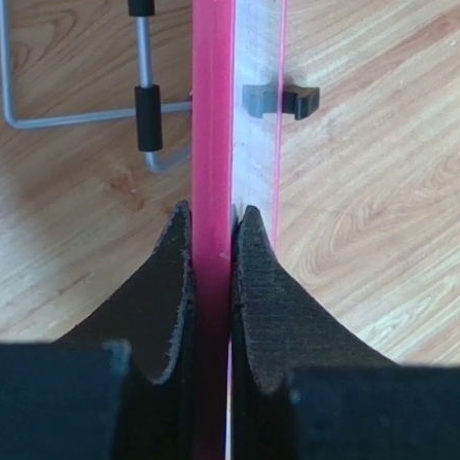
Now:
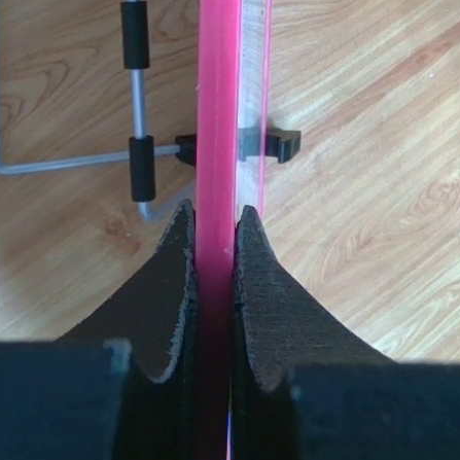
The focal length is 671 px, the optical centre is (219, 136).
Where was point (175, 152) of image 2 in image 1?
[183, 110]
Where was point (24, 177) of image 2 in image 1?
[31, 129]
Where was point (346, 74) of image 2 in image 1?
[363, 38]
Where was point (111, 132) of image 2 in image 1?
[118, 85]
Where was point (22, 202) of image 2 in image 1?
[26, 151]
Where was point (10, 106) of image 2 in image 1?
[17, 54]
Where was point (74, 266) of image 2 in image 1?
[78, 219]
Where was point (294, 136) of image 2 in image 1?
[312, 93]
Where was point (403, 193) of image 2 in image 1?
[420, 165]
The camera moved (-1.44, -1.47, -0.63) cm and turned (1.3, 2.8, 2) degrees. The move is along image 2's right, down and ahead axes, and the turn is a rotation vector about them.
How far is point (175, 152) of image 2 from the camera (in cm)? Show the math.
Same point in image 1: (183, 110)
Lens distortion: small
With the camera's turn undone = (183, 110) rotated by (-1.3, -2.8, -2) degrees = (149, 127)
Parallax in x = 149 - 175 = -26 px
Pixels from centre = 149 - 219 = -70 px
Depth = (focal length · move right - pixels from centre · move ahead) / parallax = (671 · (-1.44) - (-70) · (-0.63)) / (-26) = (-966.24 - 44.1) / (-26) = -1010.34 / (-26) = 38.9 cm
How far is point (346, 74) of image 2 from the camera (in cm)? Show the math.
Same point in image 1: (363, 38)
Lens distortion: small
With the camera's turn undone = (363, 38) rotated by (-1.3, -2.8, -2) degrees = (325, 50)
Parallax in y = 50 - 74 = -24 px
Pixels from centre = 50 - 136 = -86 px
Depth = (focal length · move down - pixels from centre · move ahead) / parallax = (671 · (-1.47) - (-86) · (-0.63)) / (-24) = (-986.37 - 54.18) / (-24) = -1040.55 / (-24) = 43.4 cm
